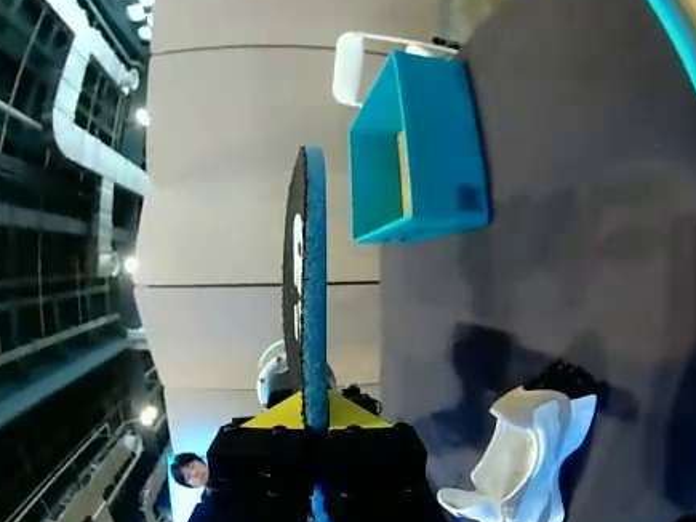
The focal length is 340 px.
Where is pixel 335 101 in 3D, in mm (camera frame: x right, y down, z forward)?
(-61, -946, 1846)

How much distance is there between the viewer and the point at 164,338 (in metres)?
1.73

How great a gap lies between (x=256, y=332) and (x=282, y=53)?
1.65 metres

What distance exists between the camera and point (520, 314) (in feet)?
1.42

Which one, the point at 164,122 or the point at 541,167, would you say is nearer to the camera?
the point at 541,167

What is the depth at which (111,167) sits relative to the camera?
4161 mm

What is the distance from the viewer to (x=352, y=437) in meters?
0.08

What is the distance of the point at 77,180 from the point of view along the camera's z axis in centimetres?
382.2

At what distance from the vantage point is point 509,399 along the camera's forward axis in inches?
11.86

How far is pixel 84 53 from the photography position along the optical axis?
2.90 meters

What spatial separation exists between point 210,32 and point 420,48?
1.20 meters

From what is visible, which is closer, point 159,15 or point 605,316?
point 605,316

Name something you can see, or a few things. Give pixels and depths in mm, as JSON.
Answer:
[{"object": "shoe", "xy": [520, 476], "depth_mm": 278}, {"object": "insole", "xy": [308, 261], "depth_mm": 95}]

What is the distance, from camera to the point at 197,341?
70.38 inches

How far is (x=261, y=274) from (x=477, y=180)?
4.654 ft

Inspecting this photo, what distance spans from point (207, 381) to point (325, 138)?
1682 mm

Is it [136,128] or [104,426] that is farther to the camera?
[136,128]

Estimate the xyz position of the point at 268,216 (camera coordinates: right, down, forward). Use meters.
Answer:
(-0.441, -0.246, 1.821)
